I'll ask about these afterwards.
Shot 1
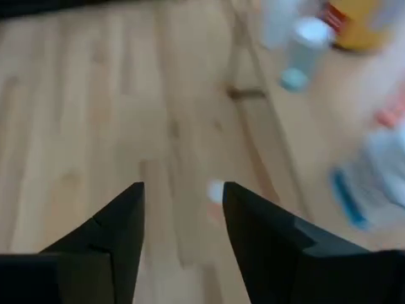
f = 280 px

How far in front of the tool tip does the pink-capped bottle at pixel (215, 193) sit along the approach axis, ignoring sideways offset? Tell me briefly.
23.8 cm.
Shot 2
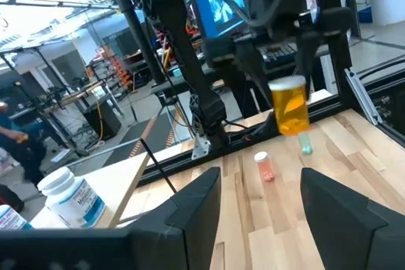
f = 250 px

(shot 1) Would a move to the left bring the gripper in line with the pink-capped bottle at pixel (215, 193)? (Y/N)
N
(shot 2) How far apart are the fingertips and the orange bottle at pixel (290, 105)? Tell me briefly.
Around 20.7 cm, I'd say.
